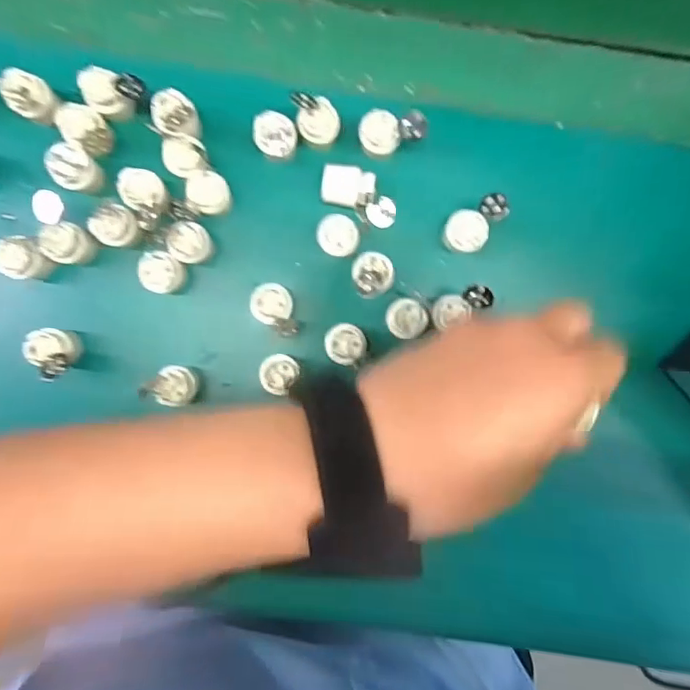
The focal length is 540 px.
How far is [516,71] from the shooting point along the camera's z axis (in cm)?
30.9

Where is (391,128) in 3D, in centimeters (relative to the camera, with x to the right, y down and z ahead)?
(2.5, -11.5, 28.7)

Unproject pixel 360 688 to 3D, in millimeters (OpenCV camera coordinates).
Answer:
(7, 149, 235)

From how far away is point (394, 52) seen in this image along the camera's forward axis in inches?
12.22

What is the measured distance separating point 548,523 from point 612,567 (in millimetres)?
41

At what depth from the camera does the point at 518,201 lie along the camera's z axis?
0.33 metres

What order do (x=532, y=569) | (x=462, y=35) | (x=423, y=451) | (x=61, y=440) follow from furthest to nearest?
(x=532, y=569) → (x=462, y=35) → (x=61, y=440) → (x=423, y=451)

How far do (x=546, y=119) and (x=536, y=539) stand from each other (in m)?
0.26

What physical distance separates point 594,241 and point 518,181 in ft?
0.19

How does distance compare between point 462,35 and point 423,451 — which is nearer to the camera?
point 423,451

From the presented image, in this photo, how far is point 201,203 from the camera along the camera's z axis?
0.29m

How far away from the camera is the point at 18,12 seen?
0.978 feet

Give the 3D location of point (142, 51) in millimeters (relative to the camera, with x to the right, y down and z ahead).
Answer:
(-113, -164, 302)

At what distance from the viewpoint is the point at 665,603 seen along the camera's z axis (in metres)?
0.30

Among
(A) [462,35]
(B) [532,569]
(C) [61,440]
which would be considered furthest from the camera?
(B) [532,569]

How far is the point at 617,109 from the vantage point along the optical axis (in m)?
0.31

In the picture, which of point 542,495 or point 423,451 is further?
point 542,495

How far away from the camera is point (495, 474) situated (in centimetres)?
19.3

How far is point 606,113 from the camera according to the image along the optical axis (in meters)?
0.31

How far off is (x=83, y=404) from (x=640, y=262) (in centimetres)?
38.3

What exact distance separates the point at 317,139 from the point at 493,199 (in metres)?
0.10

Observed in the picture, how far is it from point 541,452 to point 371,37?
248mm

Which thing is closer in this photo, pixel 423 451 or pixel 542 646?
pixel 423 451
